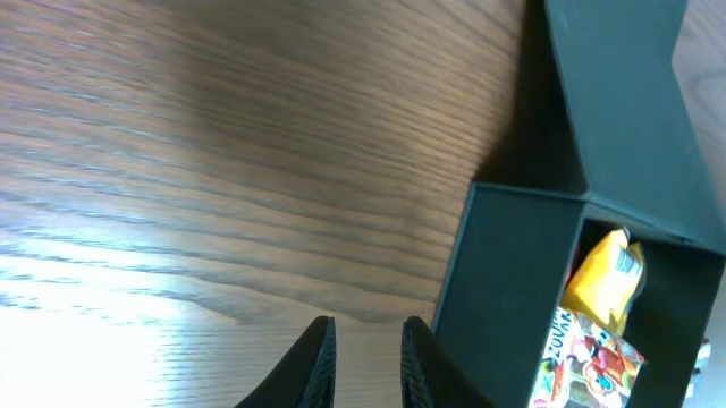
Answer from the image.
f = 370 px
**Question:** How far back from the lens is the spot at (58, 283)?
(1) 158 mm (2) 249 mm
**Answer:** (1)

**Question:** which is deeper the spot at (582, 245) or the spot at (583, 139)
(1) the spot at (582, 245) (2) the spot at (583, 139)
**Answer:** (1)

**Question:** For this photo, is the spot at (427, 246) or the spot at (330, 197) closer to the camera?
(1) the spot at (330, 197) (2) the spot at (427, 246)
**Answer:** (1)

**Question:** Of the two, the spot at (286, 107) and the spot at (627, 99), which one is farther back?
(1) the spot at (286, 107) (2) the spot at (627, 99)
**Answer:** (2)

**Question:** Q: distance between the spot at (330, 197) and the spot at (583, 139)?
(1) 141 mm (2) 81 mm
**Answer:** (1)

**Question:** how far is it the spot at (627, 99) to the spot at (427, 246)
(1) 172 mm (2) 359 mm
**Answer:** (1)

